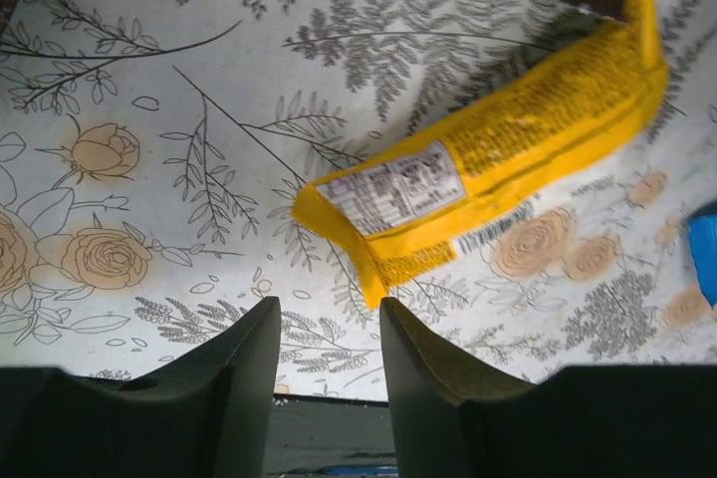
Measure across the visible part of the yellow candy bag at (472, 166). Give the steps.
Actual size ~ 12.1 cm
Edges: (341, 246), (661, 53)
Apparent size = sqrt((661 - 341)**2 + (246 - 53)**2) = 374 px
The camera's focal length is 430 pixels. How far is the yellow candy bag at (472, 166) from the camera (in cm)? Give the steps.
Distance from the camera = focal length * actual size / apparent size = 430 * 12.1 / 374 = 13.9 cm
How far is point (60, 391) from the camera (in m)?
0.034
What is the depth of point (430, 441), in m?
0.069
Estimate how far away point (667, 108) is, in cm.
16.9
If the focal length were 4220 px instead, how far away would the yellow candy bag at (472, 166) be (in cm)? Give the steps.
Distance from the camera = focal length * actual size / apparent size = 4220 * 12.1 / 374 = 136.5 cm
